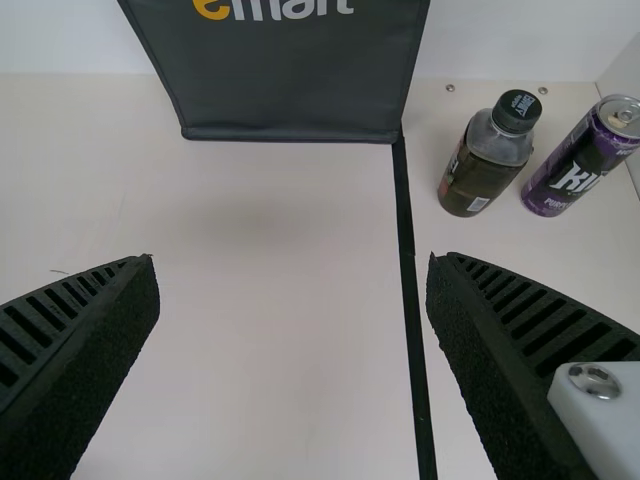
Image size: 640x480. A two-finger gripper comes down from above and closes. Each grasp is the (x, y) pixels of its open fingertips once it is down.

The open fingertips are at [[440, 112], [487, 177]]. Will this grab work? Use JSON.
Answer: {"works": false, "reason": "misses"}

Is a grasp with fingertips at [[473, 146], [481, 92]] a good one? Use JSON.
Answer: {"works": false, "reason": "slips"}

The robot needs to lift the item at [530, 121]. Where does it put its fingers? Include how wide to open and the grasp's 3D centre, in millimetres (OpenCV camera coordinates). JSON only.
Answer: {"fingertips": [[475, 107], [545, 132]], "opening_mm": 71, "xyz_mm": [188, -119, 387]}

